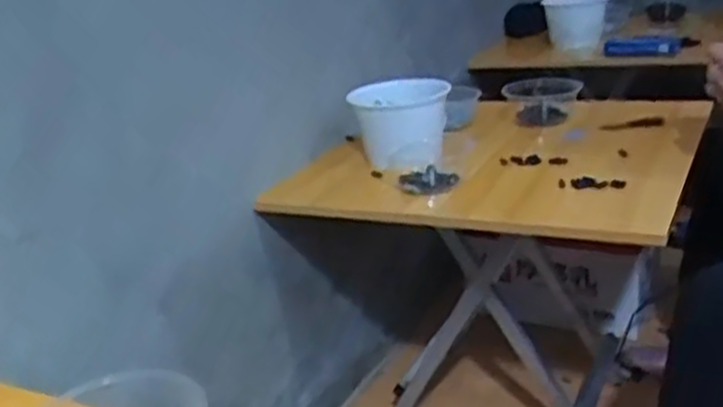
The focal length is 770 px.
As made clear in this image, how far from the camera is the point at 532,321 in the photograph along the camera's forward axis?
5.922ft

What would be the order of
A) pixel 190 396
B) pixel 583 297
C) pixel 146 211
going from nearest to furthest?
pixel 190 396 → pixel 146 211 → pixel 583 297

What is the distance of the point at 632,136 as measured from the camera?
1310 millimetres

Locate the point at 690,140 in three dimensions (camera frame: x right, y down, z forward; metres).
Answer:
(0.516, -0.099, 1.239)

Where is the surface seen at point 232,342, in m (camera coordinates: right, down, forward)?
(-0.216, 0.233, 1.275)

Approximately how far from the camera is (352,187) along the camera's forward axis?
122.3 centimetres

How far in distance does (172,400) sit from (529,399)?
1.08 m

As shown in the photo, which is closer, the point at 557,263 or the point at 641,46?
the point at 557,263

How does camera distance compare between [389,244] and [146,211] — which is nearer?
[146,211]

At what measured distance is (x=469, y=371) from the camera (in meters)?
1.60

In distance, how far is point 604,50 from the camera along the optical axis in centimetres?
193.6

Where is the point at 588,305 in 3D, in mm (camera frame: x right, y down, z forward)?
(486, 219, 1669)

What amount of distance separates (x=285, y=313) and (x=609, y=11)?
4.322ft

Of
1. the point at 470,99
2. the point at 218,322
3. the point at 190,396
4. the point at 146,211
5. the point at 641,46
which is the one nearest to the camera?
the point at 190,396

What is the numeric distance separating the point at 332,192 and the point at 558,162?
0.35 meters

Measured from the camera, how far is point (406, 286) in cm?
144.2

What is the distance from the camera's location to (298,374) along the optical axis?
1367 mm

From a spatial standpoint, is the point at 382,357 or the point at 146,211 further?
the point at 382,357

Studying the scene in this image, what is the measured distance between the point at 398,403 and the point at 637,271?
555mm

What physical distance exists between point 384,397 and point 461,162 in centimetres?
58.8

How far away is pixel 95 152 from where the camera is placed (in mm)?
1059

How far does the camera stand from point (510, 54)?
2033mm

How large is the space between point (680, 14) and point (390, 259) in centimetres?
114.2
